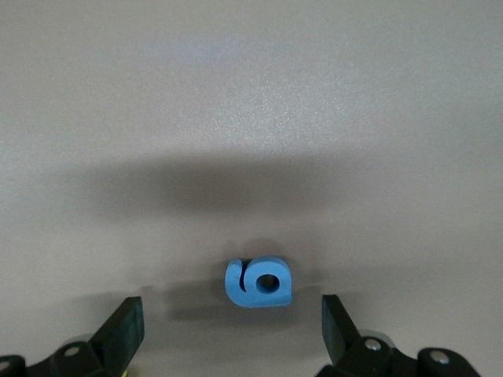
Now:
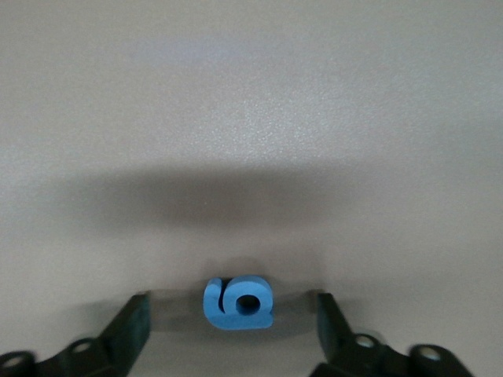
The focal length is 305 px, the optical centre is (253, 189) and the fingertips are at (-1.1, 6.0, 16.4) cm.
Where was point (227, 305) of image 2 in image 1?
[248, 284]
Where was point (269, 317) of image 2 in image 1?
[288, 295]
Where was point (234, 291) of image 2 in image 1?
[254, 271]
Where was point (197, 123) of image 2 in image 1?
[217, 110]
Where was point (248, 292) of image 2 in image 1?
[268, 272]
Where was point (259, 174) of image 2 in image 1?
[277, 159]
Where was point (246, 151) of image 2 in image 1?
[264, 137]
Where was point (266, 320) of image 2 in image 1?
[286, 298]
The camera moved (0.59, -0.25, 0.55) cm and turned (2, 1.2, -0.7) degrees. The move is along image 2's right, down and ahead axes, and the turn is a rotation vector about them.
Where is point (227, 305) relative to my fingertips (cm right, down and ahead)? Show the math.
Match in image 1: (248, 284)
Lens distortion: small
Corrected for the turn = (248, 284) rotated by (-2, -1.2, 0.7) degrees = (240, 296)
Shift in x = 240 - 227 = 13 px
Pixels from centre = 240 - 253 = -13 px
Depth = (focal length · move right - pixels from centre · move ahead) / shift = (305 · 0.59 - (-13) · 0.55) / 13 = (179.95 - (-7.15)) / 13 = 187.1 / 13 = 14.4 cm
Right of the camera = (x - centre x) · depth / focal length = (227 - 253) · 14.4 / 305 = -1.2 cm
Down from the camera = (y - centre y) · depth / focal length = (305 - 189) · 14.4 / 305 = 5.5 cm
From the fingertips = (right, down, depth) - fingertips = (-1.2, 5.5, 14.4) - (-1.1, 6.0, 16.4) = (-0.1, -0.5, -2.0) cm
Would the fingertips close on that exact spot? yes
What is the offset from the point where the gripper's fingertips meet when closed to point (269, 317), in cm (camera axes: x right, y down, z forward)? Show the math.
Match in image 1: (288, 295)
Lens distortion: small
Corrected for the turn = (288, 295) rotated by (-2, -1.2, 0.7) degrees = (281, 307)
Shift in x = 281 - 269 = 12 px
Pixels from centre = 281 - 253 = 28 px
Depth = (focal length · move right - pixels from centre · move ahead) / shift = (305 · 0.59 - 28 · 0.55) / 12 = (179.95 - 15.4) / 12 = 164.55 / 12 = 13.7 cm
Right of the camera = (x - centre x) · depth / focal length = (269 - 253) · 13.7 / 305 = 0.7 cm
Down from the camera = (y - centre y) · depth / focal length = (317 - 189) · 13.7 / 305 = 5.7 cm
From the fingertips = (right, down, depth) - fingertips = (0.7, 5.7, 13.7) - (-1.1, 6.0, 16.4) = (1.8, -0.3, -2.7) cm
Would the fingertips close on that exact spot? maybe
